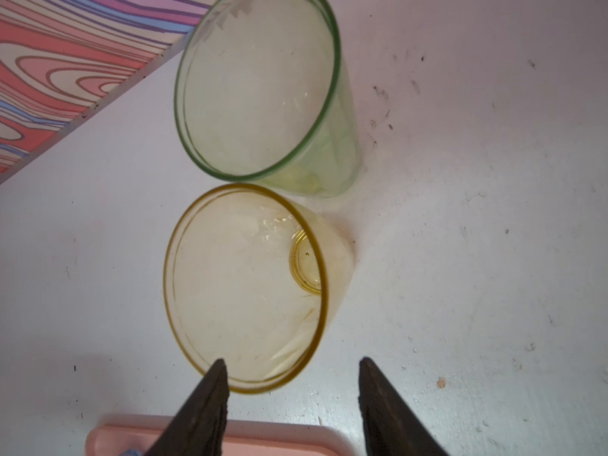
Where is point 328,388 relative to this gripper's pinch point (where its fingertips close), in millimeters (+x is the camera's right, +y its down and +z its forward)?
(28, 85, 138)

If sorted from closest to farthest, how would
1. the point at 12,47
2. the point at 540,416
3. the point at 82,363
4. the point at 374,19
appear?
1. the point at 540,416
2. the point at 374,19
3. the point at 12,47
4. the point at 82,363

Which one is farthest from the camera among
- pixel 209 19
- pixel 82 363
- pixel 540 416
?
pixel 82 363

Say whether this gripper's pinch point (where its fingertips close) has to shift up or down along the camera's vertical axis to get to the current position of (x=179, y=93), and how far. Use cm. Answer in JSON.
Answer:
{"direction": "up", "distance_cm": 11.3}

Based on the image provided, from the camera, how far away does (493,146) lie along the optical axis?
7.72 inches

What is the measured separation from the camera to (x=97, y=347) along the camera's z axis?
350 millimetres

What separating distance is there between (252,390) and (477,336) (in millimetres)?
174

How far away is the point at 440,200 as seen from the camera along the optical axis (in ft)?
0.679

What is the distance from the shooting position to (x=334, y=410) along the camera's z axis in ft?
0.755

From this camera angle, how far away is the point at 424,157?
0.212 metres

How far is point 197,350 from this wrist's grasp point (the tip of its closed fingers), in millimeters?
50

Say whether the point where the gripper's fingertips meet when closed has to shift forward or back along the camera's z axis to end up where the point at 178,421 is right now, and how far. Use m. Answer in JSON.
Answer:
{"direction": "back", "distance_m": 0.030}

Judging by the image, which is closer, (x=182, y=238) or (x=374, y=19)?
(x=182, y=238)

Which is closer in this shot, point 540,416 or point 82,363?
point 540,416

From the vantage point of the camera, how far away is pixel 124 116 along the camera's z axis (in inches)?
13.56

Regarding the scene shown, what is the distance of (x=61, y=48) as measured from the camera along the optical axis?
0.307 meters

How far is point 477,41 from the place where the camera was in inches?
7.95

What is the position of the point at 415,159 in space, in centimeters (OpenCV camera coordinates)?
(9.0, -5.3, 21.4)

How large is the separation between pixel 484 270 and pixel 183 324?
0.673 ft

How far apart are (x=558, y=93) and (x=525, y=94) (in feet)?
0.057

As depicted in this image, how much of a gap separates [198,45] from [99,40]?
32.1 cm

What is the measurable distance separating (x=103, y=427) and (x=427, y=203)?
1.569 feet

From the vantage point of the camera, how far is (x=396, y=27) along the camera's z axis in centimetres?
22.2

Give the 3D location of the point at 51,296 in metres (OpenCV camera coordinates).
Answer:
(-0.418, 0.106, 0.396)

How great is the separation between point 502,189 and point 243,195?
0.619 ft

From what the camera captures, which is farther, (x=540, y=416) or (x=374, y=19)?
(x=374, y=19)

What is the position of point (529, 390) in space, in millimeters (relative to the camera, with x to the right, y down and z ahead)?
(154, 104, 185)
